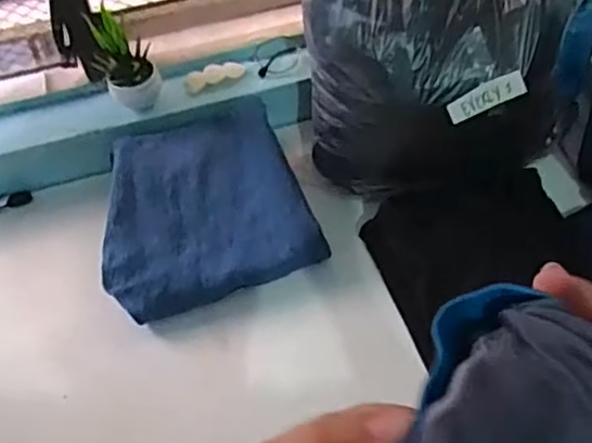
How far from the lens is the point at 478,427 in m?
0.15

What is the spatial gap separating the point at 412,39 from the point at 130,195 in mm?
344

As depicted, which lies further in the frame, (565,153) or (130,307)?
(565,153)

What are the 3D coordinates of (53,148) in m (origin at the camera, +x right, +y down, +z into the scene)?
(-0.276, -0.082, 0.793)

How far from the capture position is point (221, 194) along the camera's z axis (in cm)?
74.7

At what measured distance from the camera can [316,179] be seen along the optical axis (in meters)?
0.80

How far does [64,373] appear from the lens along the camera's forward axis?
70.4 centimetres

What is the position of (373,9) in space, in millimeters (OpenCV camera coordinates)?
(73, -197, 636)

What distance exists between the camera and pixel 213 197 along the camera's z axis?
0.75 m

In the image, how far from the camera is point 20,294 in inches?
29.98

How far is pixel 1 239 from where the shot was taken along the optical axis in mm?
796

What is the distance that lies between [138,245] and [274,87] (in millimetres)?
248

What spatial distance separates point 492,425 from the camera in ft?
0.49

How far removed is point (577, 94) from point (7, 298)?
2.328 feet

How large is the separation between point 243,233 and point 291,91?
20.2 cm

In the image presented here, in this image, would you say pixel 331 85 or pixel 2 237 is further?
pixel 2 237

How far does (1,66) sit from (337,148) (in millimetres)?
432

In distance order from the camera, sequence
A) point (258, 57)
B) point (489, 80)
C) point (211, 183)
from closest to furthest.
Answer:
point (489, 80) → point (211, 183) → point (258, 57)

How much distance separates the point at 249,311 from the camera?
710 millimetres

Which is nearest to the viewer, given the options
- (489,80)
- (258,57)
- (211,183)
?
(489,80)

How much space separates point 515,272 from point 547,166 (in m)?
0.15

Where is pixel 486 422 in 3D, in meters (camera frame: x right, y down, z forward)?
(0.045, 0.047, 0.152)
